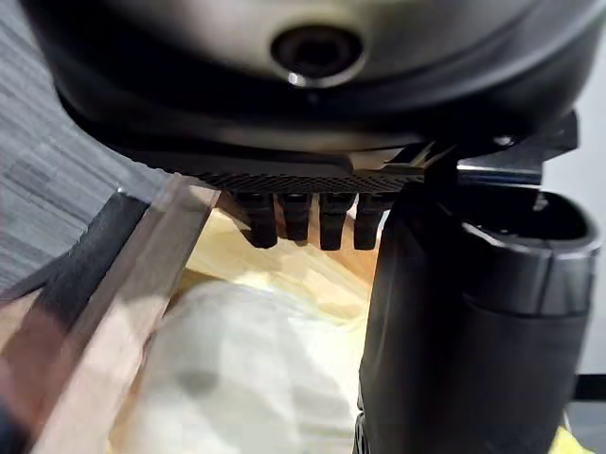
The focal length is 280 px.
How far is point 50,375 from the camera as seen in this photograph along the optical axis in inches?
2.93

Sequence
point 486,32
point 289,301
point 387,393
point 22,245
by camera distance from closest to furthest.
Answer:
point 486,32 → point 387,393 → point 289,301 → point 22,245

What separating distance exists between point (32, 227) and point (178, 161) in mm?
757

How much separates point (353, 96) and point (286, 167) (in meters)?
0.023

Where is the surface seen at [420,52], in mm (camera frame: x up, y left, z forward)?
(26, -14, 38)

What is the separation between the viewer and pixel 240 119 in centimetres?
4.6

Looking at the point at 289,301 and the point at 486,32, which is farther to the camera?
the point at 289,301

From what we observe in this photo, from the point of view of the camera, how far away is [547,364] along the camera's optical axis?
0.134ft

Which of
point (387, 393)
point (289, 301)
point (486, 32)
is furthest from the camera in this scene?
point (289, 301)

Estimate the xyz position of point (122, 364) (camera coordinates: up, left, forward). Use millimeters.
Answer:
(-36, 56, 83)

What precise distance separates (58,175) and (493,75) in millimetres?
847

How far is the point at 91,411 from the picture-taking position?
7.4 centimetres

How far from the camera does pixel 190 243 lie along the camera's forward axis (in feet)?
0.330

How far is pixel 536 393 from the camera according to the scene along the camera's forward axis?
0.042 metres

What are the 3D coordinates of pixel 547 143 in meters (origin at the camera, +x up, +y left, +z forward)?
(0.018, -0.041, 0.050)

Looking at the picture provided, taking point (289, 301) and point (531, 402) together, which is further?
point (289, 301)

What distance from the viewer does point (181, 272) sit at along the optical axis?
98mm

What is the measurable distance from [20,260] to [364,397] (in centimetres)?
76.8

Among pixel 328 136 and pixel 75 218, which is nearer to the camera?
pixel 328 136

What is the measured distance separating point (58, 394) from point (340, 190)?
9.3cm

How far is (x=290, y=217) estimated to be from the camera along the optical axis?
13.0cm

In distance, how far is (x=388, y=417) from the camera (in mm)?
62

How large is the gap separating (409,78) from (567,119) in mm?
33
